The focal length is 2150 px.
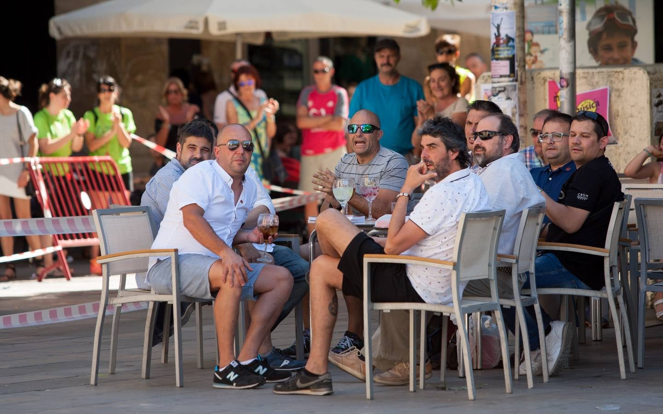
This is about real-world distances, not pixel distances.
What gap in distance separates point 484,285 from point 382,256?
1278 millimetres

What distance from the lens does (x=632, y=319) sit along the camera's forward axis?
1366cm

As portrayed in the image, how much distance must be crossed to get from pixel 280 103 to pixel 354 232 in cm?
2462

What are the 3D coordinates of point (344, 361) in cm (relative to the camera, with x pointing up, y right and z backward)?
(-84, 7, -1174)

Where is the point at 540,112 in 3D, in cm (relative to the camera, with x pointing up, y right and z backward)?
(67, 150, -1545)

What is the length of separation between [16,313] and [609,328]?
15.9 feet

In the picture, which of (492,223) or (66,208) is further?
(66,208)

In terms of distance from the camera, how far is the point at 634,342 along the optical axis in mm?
13570

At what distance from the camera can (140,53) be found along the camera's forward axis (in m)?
30.6

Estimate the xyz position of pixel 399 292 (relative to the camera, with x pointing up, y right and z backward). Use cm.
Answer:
(-42, 34, -1066)

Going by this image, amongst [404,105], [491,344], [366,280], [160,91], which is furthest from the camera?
[160,91]

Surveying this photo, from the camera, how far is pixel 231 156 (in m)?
11.8

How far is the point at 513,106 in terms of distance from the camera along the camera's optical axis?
680 inches

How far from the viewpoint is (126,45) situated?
1193 inches

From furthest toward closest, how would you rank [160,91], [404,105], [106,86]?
[160,91] > [106,86] > [404,105]

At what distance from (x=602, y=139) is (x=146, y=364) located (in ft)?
10.3

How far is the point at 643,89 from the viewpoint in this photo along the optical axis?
19516 mm

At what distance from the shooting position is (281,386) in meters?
11.0

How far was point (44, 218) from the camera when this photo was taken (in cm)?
1581

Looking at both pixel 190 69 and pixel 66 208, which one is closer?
pixel 66 208

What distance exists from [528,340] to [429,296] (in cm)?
143

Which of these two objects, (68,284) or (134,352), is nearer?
(134,352)

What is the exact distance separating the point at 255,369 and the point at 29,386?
124 cm
